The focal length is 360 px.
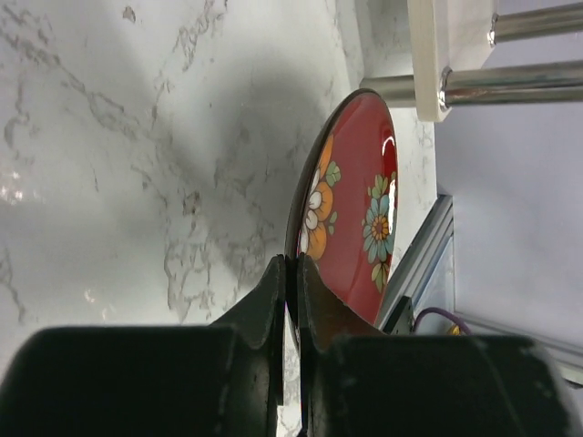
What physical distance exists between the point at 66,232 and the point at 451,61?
266 mm

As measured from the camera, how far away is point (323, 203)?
0.555 ft

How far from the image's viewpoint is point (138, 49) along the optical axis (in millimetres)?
143

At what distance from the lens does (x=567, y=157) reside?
43.8 centimetres

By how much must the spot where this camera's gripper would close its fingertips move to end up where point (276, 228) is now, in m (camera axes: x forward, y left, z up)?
(0.082, 0.011, 0.013)

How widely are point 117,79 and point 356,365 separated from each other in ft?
0.481

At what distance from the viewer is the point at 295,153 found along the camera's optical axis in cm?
23.4

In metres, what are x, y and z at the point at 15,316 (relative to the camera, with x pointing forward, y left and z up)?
(0.123, 0.098, -0.034)

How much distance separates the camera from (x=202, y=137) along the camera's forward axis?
17.4 cm

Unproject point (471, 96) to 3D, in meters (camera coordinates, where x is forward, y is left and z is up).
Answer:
(0.244, -0.120, 0.085)

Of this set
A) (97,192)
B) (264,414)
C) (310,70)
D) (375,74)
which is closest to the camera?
(264,414)

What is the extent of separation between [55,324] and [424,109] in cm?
25.2

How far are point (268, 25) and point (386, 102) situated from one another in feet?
0.400

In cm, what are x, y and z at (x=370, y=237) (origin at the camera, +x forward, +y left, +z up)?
(21.5, -4.4, -1.0)

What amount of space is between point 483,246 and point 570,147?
8.69 inches

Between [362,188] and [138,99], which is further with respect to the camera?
[362,188]

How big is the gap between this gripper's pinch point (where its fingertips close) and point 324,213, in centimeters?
3.4

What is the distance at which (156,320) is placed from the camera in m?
0.169

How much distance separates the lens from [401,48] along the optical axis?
34.0 centimetres

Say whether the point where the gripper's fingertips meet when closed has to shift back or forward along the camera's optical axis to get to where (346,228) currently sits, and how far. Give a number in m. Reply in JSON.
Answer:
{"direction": "forward", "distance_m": 0.042}

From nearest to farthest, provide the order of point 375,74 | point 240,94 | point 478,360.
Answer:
1. point 478,360
2. point 240,94
3. point 375,74

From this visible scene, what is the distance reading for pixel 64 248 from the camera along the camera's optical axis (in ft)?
0.434

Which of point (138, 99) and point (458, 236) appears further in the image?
point (458, 236)

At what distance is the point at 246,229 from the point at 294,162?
0.191 ft

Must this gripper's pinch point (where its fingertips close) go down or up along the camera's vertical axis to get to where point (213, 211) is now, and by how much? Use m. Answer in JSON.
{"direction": "up", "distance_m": 0.023}

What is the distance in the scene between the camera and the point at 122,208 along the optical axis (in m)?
0.148
